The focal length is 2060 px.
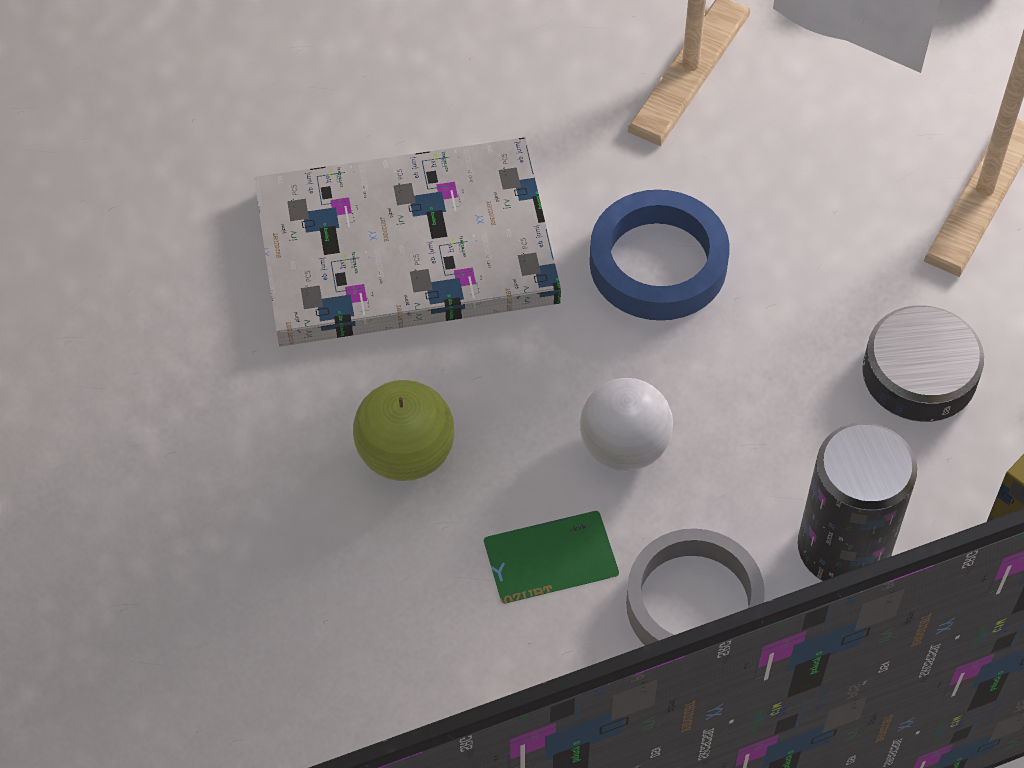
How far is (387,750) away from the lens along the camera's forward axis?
0.909 meters

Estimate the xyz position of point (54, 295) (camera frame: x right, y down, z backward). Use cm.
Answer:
(-35.0, -6.8, -157.7)

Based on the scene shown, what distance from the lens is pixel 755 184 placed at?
1629mm

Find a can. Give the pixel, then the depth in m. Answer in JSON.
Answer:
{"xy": [923, 363], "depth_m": 1.498}

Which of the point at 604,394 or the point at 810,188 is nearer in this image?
the point at 604,394

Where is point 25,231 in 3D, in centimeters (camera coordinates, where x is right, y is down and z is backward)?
(-38.0, -11.9, -161.0)

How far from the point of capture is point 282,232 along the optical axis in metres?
1.583

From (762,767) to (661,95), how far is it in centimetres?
70.3

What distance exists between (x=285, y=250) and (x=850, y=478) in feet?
1.584

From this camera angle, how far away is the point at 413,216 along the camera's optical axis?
1.590 m

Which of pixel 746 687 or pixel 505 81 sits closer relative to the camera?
pixel 746 687

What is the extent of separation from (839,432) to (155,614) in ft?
1.599

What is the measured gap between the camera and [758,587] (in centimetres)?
141.6

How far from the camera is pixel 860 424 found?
4.498 ft

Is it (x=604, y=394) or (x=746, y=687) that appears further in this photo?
(x=604, y=394)

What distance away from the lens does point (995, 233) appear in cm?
160.3

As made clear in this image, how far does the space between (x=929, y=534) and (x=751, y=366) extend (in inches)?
7.25

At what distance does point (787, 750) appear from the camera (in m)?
1.108
